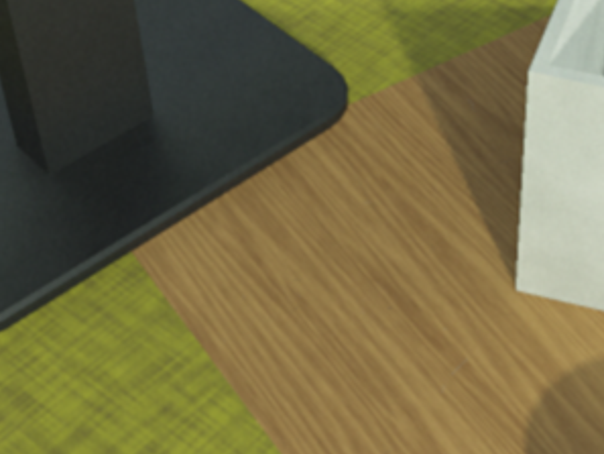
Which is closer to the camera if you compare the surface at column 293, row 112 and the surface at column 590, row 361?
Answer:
the surface at column 590, row 361
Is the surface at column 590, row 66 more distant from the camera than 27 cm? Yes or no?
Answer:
yes
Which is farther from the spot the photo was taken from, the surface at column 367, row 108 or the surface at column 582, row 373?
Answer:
the surface at column 367, row 108
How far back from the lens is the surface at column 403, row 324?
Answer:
62.1 cm
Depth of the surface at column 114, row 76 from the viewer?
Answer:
67.1 cm
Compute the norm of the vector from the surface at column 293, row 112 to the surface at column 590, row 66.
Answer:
13.7 cm
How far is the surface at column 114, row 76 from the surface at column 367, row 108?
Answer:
11.8 cm
